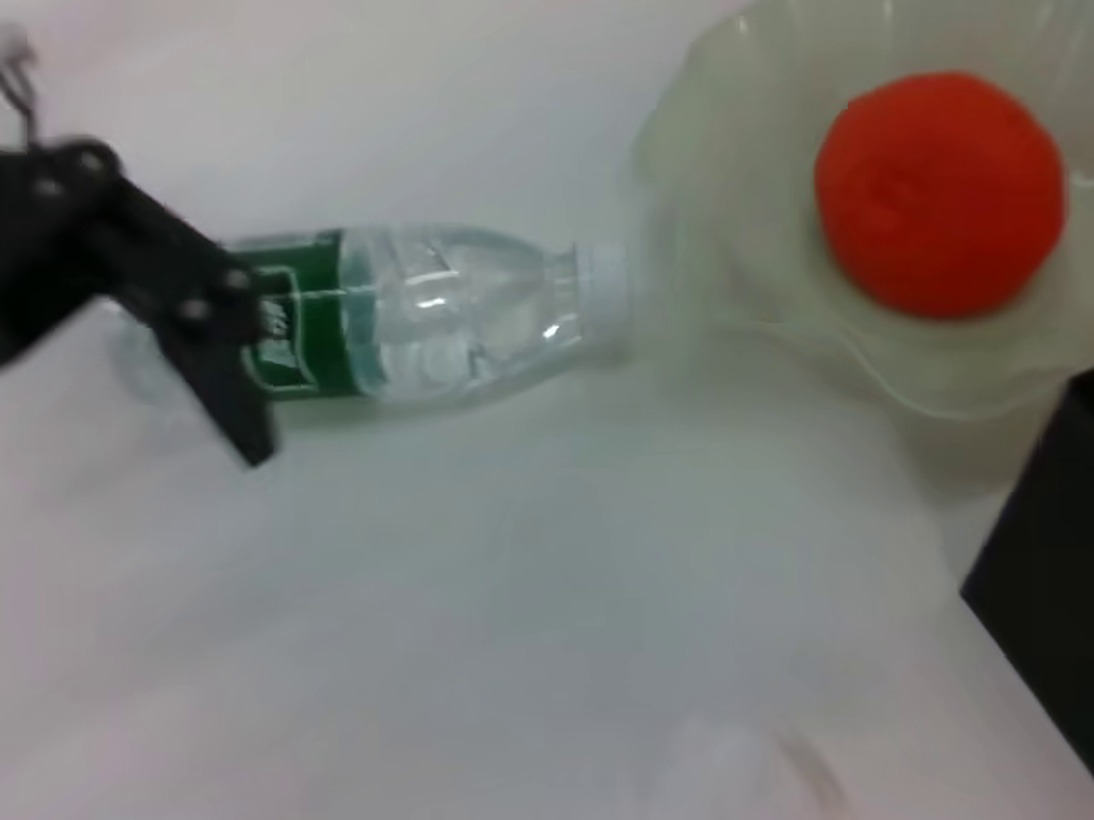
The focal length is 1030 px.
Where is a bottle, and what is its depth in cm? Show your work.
Position in the image: (419, 315)
Edges: (426, 225), (432, 401)
Size in pixels = sqrt((432 - 426)^2 + (401 - 225)^2) = 176 px
Actual size ≈ 6.0 cm
Distance = focal length * actual size / size in pixels = 1030 * 6.0 / 176 = 35.1 cm
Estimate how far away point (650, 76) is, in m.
0.449
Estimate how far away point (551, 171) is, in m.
0.424
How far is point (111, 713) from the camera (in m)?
0.314
